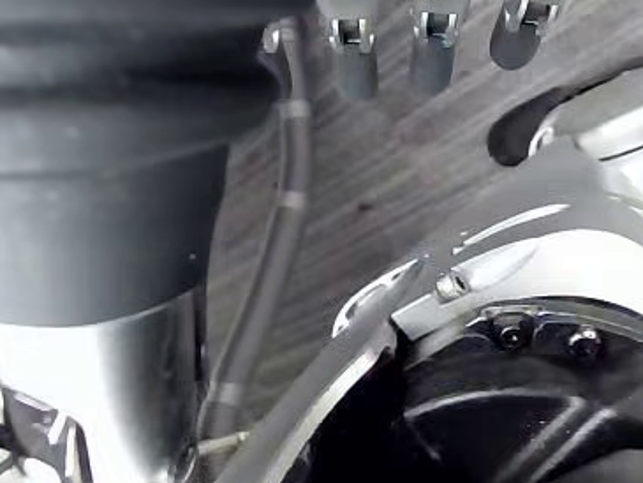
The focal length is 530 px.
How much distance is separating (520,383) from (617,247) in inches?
2.42

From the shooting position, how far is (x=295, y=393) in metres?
0.140

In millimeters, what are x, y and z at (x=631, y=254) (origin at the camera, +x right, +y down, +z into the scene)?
(89, 4, 146)

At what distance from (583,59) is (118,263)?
584 mm

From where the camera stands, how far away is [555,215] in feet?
0.497

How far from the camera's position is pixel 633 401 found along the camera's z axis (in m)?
0.105

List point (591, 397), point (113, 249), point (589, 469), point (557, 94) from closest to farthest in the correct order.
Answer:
point (589, 469), point (113, 249), point (591, 397), point (557, 94)

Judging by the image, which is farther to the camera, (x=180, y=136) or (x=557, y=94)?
(x=557, y=94)

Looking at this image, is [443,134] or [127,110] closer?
[127,110]

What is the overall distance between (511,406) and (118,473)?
8.8cm

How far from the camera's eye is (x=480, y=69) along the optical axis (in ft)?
1.956

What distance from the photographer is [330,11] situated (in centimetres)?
17.0

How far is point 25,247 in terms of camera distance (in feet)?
0.261

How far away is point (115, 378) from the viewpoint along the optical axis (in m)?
0.106

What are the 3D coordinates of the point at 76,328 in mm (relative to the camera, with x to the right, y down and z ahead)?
(-43, 15, 97)

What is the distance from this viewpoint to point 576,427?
10.3cm

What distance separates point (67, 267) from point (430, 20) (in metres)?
0.148

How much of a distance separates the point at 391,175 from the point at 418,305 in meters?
0.572

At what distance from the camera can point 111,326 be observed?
9.8 cm

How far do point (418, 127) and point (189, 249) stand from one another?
599 millimetres

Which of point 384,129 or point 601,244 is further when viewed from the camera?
point 384,129

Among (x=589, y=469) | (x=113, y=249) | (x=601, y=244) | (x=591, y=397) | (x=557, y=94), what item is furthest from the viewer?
(x=557, y=94)

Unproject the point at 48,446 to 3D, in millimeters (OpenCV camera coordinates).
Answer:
(-58, 44, 118)
